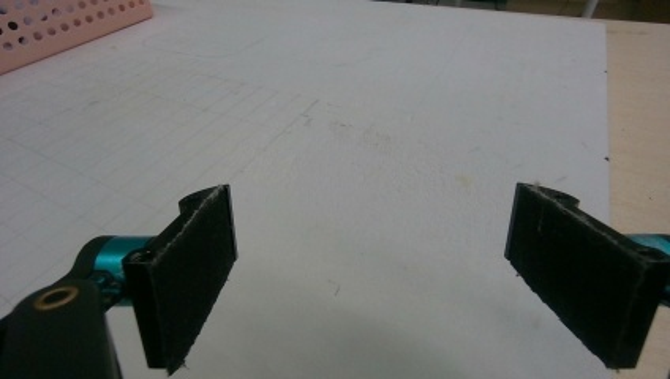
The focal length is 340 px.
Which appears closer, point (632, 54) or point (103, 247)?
point (103, 247)

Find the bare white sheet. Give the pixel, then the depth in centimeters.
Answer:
(395, 119), 24.8 centimeters

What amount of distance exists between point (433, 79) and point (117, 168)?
0.248 metres

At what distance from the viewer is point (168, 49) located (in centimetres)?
38.3

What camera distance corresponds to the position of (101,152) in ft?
0.797

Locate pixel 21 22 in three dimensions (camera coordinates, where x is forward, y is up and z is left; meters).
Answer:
(0.359, 0.175, 0.328)

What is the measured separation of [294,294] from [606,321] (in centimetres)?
11.2

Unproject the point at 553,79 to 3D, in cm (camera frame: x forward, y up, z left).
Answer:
(27.5, 8.8, -17.7)

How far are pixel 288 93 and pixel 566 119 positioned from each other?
20.7 centimetres

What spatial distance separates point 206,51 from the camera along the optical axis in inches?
14.64

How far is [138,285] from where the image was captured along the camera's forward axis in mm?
62

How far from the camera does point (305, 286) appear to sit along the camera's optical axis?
0.154 meters

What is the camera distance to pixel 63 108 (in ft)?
0.974

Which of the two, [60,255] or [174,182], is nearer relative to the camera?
[60,255]

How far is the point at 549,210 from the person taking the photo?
8.2cm

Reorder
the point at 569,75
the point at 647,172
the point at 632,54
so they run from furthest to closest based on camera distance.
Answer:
1. the point at 632,54
2. the point at 569,75
3. the point at 647,172

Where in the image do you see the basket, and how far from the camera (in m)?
[63, 24], 0.391 m

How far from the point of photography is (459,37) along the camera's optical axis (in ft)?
1.154

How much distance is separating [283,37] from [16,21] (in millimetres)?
275
